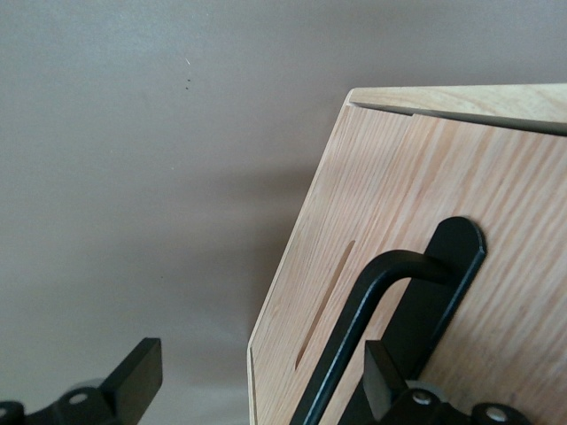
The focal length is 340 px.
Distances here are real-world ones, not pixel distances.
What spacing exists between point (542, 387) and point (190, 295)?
0.362 metres

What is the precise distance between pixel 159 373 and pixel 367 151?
0.191 meters

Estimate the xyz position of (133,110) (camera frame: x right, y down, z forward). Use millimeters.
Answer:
(-144, -101, 323)

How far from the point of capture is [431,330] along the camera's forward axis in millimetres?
134

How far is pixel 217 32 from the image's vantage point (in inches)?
12.22

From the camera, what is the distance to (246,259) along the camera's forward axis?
398mm

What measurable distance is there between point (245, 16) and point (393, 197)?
8.99 inches

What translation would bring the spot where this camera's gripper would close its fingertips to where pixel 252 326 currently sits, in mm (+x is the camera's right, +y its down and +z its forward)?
(-30, 85, 270)

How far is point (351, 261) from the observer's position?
0.223 m

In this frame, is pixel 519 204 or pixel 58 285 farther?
pixel 58 285

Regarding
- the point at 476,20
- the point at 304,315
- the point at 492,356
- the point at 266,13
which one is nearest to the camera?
the point at 492,356

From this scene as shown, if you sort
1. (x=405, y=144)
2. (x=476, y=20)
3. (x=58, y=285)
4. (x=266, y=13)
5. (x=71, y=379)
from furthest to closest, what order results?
1. (x=71, y=379)
2. (x=58, y=285)
3. (x=476, y=20)
4. (x=266, y=13)
5. (x=405, y=144)

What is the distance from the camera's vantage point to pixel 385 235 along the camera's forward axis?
0.191 meters

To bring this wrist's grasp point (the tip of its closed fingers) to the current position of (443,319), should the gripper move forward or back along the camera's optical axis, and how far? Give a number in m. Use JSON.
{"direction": "back", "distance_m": 0.033}

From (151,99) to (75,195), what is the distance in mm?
125

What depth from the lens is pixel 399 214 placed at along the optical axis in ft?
0.600

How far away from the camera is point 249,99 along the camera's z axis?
335mm

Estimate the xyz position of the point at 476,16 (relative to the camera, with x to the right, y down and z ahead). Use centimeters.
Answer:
(18.8, -19.9, 33.8)

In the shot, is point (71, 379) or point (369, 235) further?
point (71, 379)

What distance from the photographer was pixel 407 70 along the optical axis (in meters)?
0.347

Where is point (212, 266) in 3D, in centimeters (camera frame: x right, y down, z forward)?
(-8.5, 5.6, 39.4)

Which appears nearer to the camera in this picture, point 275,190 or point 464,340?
point 464,340

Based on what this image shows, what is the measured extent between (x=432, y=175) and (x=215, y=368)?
39.6 cm

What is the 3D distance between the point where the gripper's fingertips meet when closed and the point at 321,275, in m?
0.115

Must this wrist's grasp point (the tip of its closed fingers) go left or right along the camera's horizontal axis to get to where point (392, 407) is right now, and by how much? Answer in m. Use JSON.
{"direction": "right", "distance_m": 0.043}

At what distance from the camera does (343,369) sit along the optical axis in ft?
0.441

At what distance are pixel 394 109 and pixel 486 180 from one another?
0.118 meters
